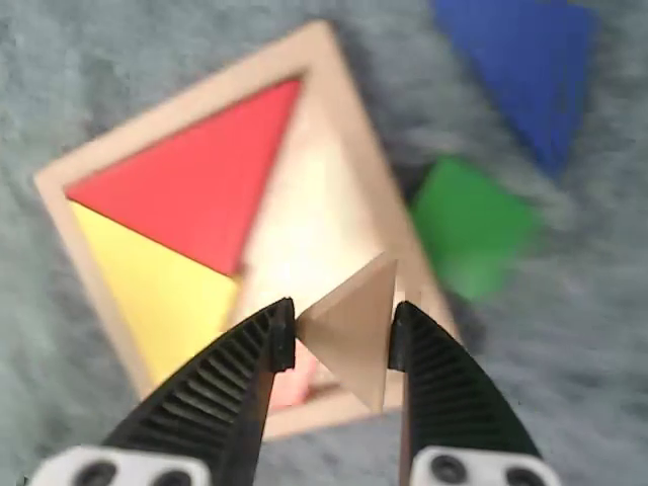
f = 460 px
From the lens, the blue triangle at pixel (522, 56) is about 130 millimetres away.
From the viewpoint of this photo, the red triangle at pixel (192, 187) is 163 millimetres away.
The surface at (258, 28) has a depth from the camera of 153 millimetres.
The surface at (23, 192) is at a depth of 187 millimetres.
